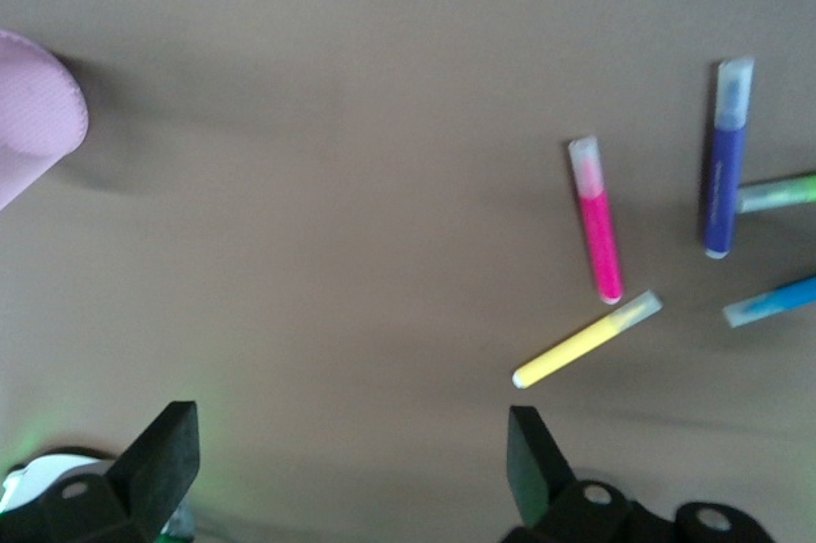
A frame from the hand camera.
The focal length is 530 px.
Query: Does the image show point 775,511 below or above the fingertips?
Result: Point 775,511 appears below the fingertips in the image.
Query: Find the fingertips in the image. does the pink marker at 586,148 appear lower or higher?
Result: In the image, the pink marker at 586,148 appears higher than the fingertips.
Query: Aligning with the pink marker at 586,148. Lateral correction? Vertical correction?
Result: Jog 12.8 cm right and 10.2 cm up.
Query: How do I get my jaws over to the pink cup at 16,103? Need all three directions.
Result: Estimate: 18.3 cm left, 12.3 cm up and 11.9 cm forward.
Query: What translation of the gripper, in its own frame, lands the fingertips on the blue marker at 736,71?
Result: Measured from the fingertips in the tool frame, the blue marker at 736,71 lies 19.5 cm right, 14.0 cm up and 12.3 cm forward.
